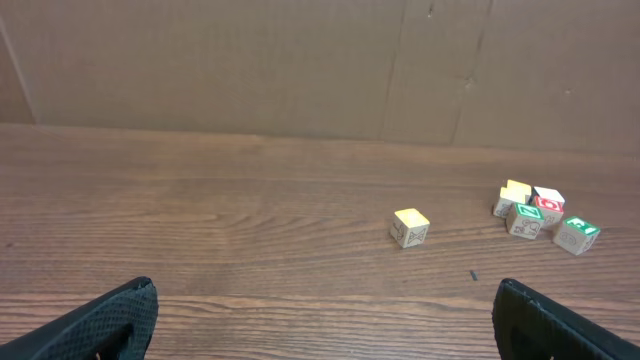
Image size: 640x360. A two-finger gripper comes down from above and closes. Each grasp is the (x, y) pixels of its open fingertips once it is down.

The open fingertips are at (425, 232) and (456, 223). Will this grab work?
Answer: No

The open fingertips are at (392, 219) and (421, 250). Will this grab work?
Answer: Yes

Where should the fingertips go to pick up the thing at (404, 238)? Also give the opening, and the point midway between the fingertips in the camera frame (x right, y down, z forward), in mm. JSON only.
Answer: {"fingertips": [[389, 217], [438, 247]], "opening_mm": 69, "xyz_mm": [107, 60, 386]}

